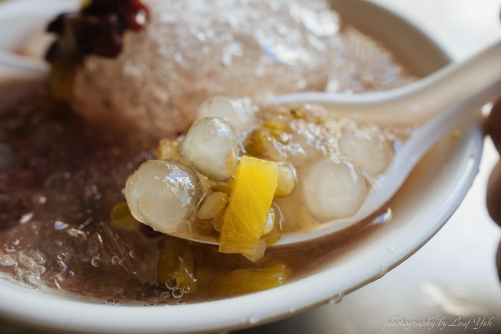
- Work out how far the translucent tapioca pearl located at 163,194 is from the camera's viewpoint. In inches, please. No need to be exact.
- about 3 inches
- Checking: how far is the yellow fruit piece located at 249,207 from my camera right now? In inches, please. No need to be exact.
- about 3 inches
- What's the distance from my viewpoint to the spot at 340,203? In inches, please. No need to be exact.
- about 4 inches
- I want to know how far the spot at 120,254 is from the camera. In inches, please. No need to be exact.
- about 4 inches
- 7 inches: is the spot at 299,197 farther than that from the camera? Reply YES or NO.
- NO
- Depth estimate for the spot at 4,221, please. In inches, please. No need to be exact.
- about 4 inches
